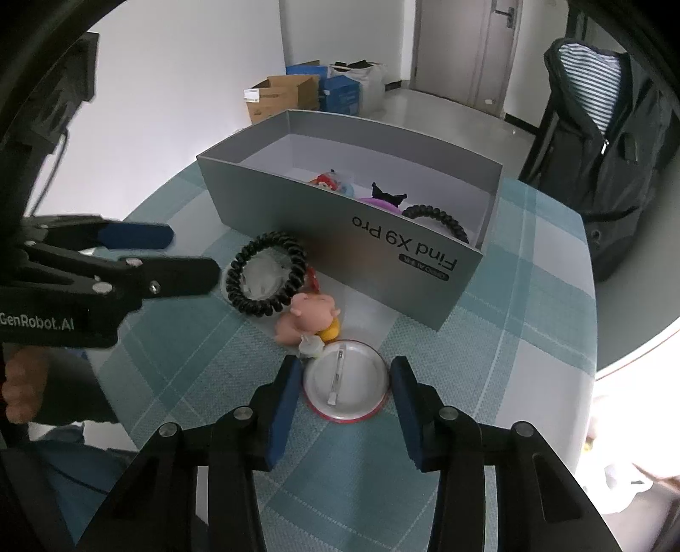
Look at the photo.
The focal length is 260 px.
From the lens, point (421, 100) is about 157 cm away.
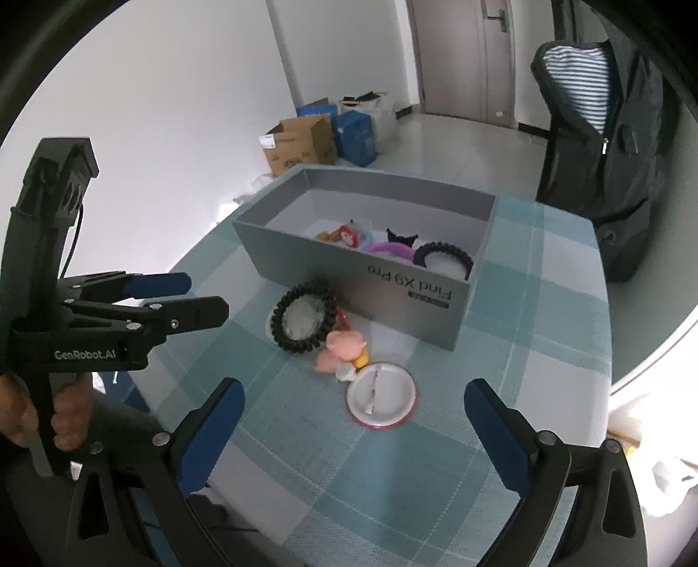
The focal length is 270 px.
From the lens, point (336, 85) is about 119 cm away.
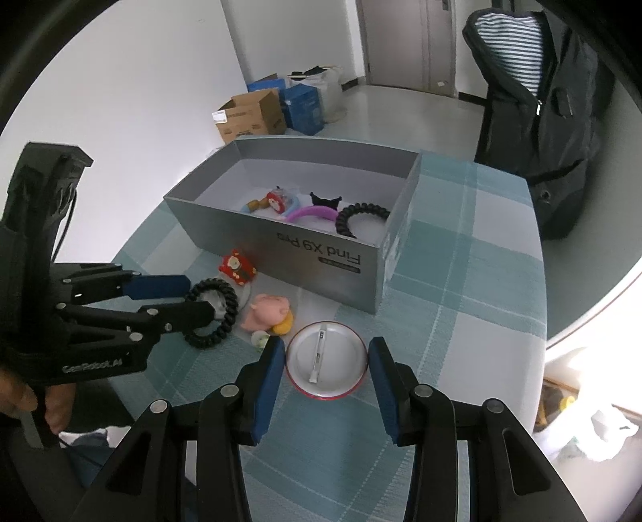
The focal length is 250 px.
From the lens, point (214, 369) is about 14 cm away.
